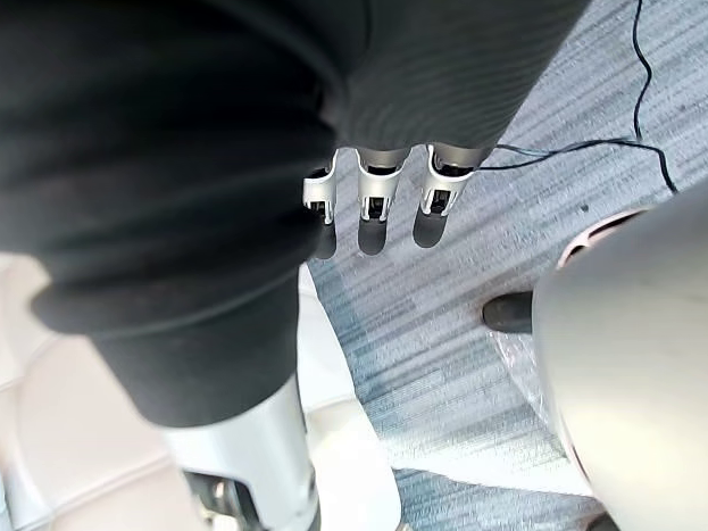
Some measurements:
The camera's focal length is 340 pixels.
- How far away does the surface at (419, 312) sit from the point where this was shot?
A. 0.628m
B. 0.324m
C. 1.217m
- A
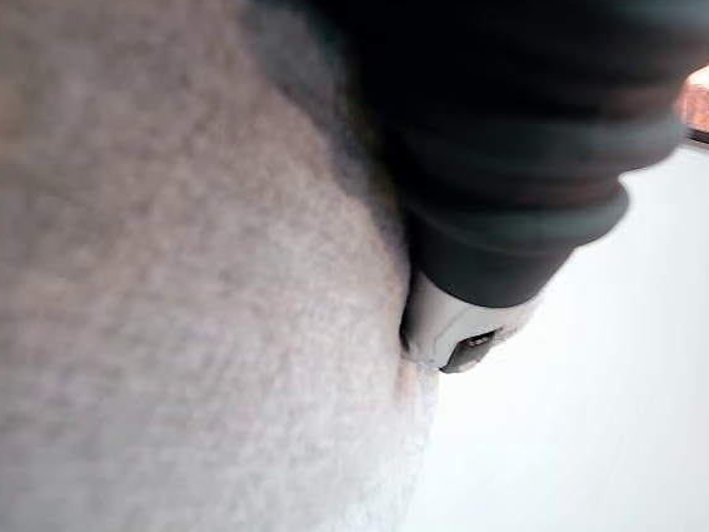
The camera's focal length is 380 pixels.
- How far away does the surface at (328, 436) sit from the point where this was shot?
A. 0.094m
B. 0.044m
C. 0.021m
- A
